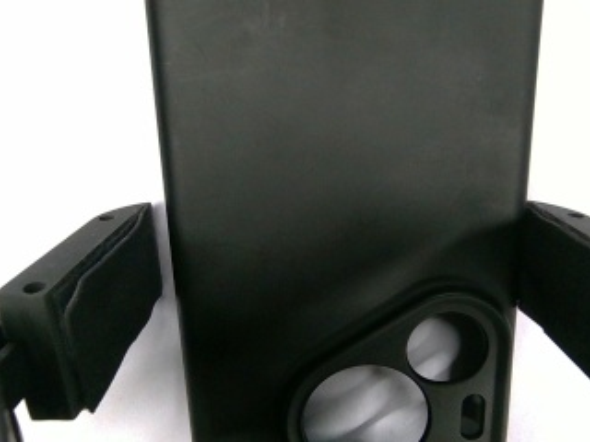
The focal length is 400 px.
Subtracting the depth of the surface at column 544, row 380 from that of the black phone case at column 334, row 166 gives -28 mm.
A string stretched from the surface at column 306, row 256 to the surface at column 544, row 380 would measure 78 mm.
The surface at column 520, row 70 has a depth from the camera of 74 mm.
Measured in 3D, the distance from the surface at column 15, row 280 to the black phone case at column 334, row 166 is 56 mm.
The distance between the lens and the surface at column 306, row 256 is 81 mm.
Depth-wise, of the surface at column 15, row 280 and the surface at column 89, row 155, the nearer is the surface at column 15, row 280.
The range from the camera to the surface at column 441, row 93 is 74 mm.
